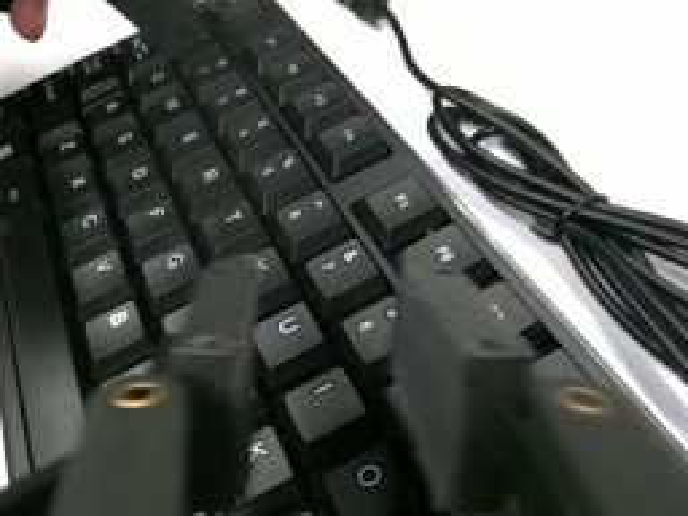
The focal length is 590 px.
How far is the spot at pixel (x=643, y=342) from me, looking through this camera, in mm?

145 millimetres

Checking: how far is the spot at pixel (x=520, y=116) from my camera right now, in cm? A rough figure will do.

20 centimetres

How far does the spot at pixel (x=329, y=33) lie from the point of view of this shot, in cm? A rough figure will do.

23 centimetres

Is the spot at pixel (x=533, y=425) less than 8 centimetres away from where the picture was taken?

yes

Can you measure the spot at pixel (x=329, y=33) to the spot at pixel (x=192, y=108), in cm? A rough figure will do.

8 centimetres

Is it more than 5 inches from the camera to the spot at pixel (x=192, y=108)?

yes

